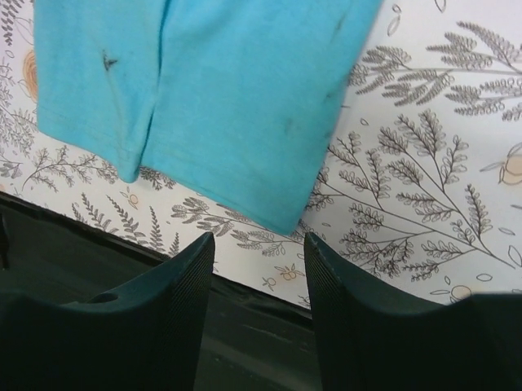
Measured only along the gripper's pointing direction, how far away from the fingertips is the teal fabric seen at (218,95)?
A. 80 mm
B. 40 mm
A
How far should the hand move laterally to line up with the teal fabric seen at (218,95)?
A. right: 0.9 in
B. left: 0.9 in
B
